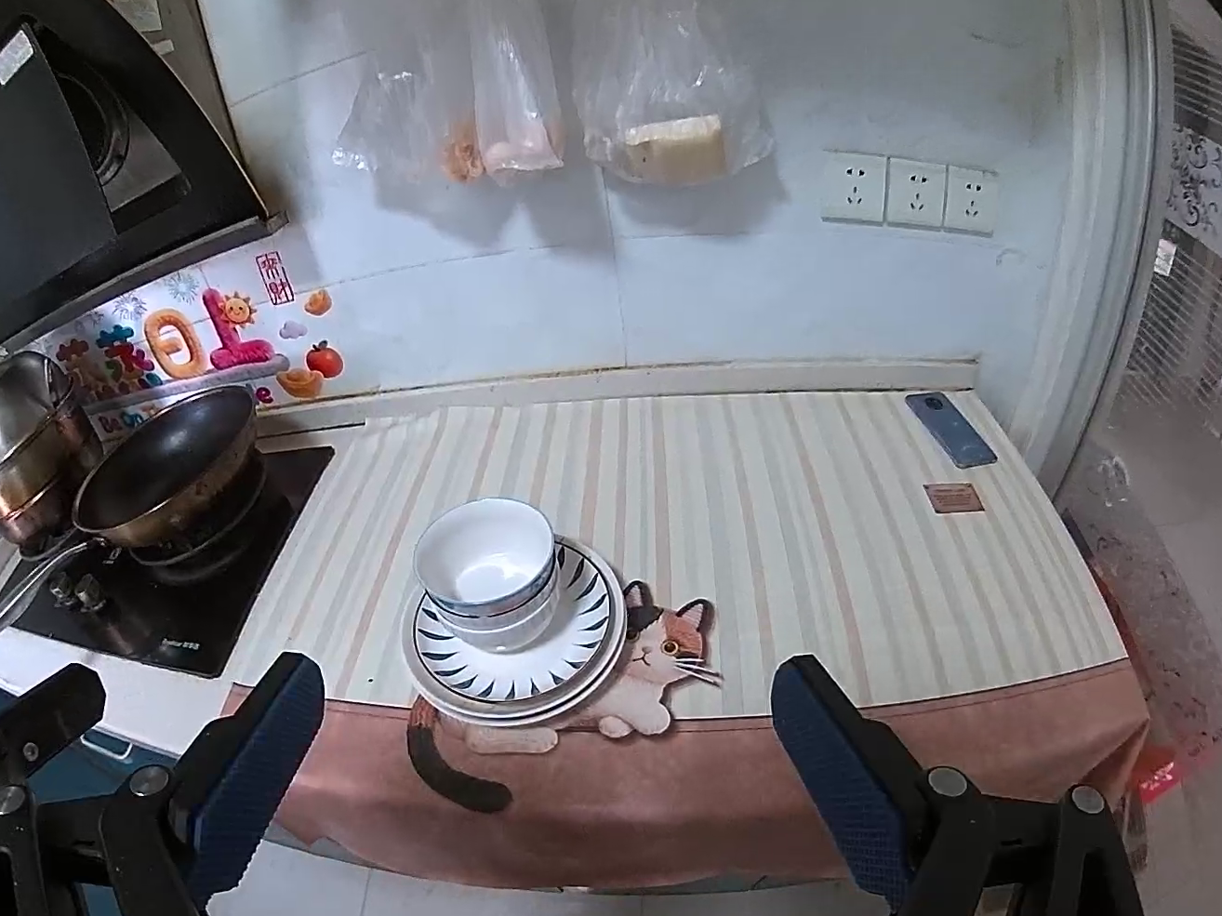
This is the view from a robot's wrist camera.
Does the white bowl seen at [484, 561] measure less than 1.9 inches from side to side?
No.

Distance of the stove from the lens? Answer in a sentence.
From the viewpoint of this photo, the stove is 25.3 inches away.

